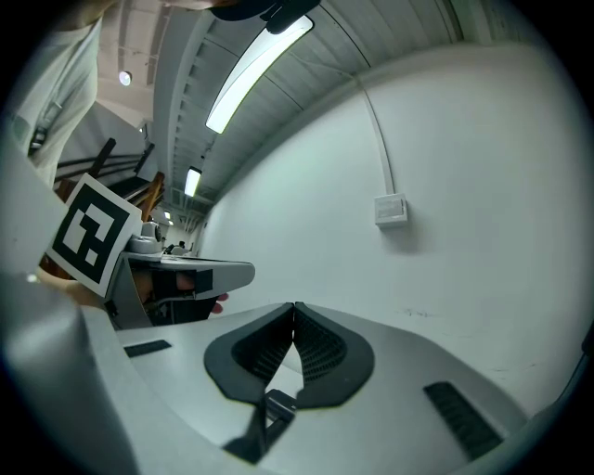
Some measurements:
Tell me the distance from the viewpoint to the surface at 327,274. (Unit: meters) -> 0.47 metres
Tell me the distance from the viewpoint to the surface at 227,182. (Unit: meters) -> 2.35 metres
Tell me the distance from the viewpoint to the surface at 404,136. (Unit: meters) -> 0.37 metres
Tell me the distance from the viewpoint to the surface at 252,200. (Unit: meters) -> 1.14 metres
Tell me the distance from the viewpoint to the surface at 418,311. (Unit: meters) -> 0.25 metres
